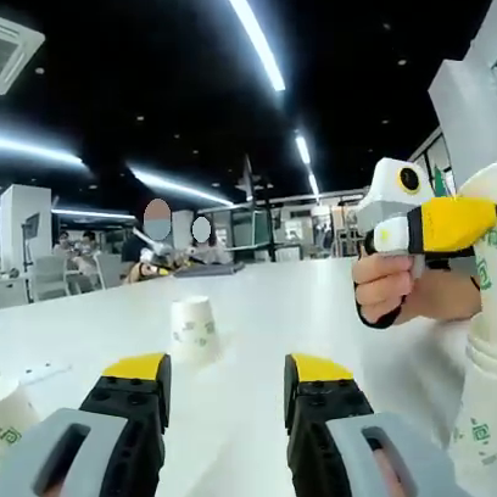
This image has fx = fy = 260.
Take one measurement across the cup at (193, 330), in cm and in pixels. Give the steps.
Real size ≈ 6.0 cm
Opposite edges: (172, 330), (216, 330)
Size in the image = 216 − 172 = 44 px
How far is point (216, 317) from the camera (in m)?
0.531
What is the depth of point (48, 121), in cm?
236.8
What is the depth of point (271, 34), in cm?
177.7
